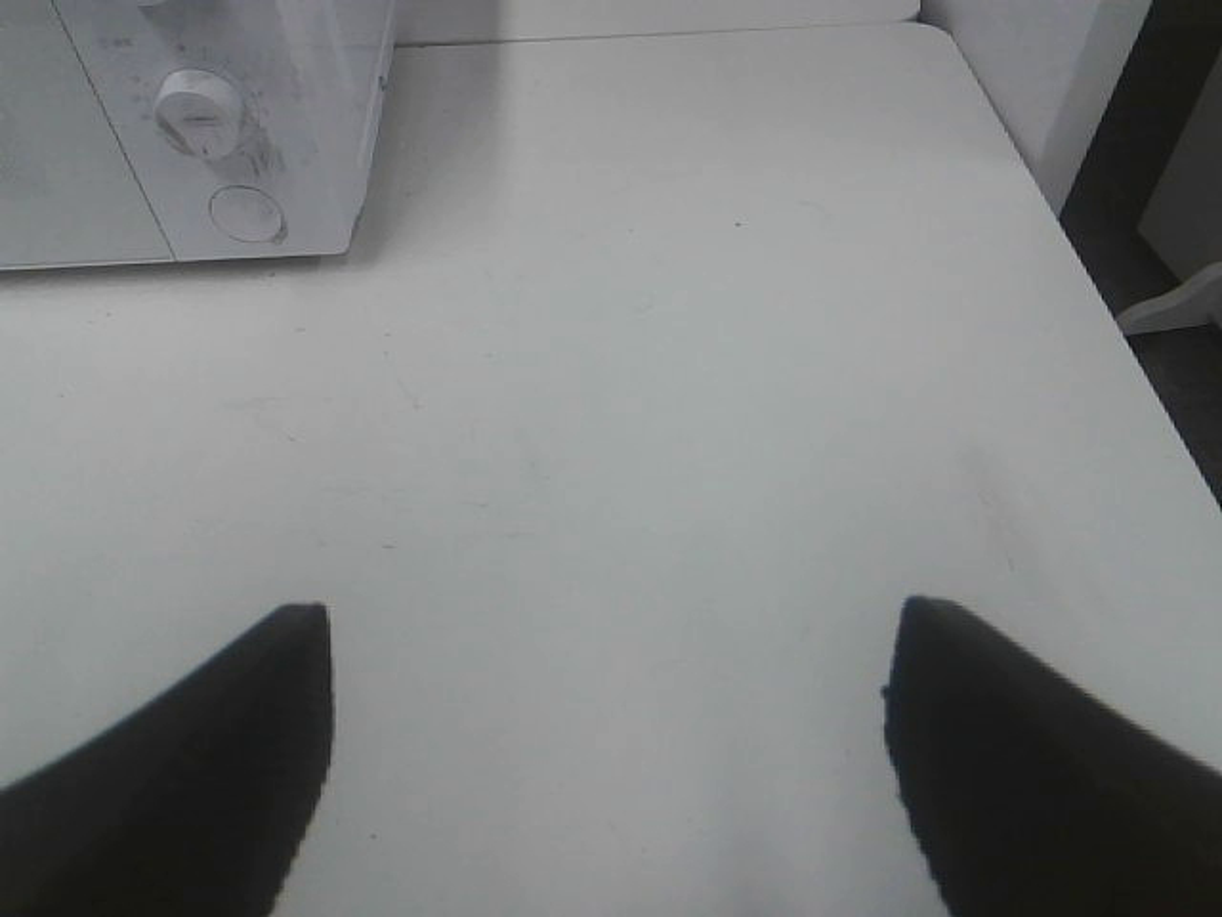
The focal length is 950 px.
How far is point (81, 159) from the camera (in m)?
0.463
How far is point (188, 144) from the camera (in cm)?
44.0
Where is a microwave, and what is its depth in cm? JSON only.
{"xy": [176, 128], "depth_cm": 43.4}
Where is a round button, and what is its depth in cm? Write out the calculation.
Position in the image: (243, 211)
Endpoints: (210, 213), (281, 213)
Size in the image = 281 - 210 = 71 px
Physical size ≈ 3.5 cm
Distance = focal length × physical size / size in the image = 950 × 3.5 / 71 = 46.8 cm
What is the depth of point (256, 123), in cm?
45.2
